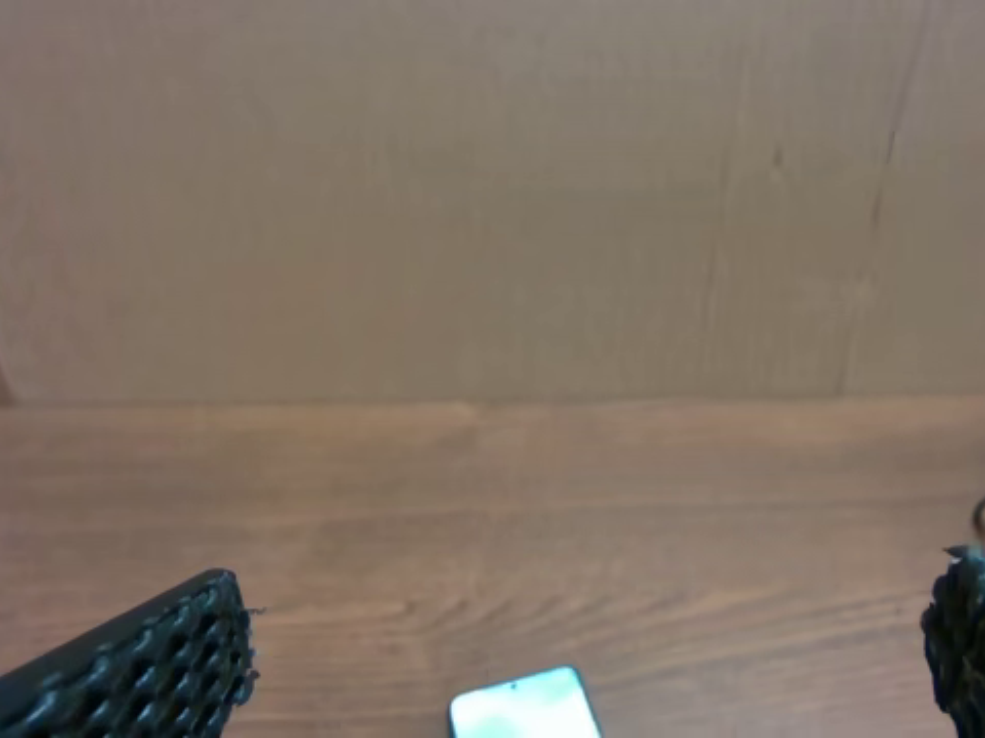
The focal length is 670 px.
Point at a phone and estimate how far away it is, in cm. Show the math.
Location: (534, 706)
Opposite edges: (452, 702), (587, 702)
Apparent size = 587 - 452 = 135 px
Actual size ≈ 7.4 cm
Distance = focal length * actual size / apparent size = 670 * 7.4 / 135 = 36.7 cm
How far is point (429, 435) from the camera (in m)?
0.608
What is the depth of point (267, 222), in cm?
57.5
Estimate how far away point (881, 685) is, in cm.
38.5
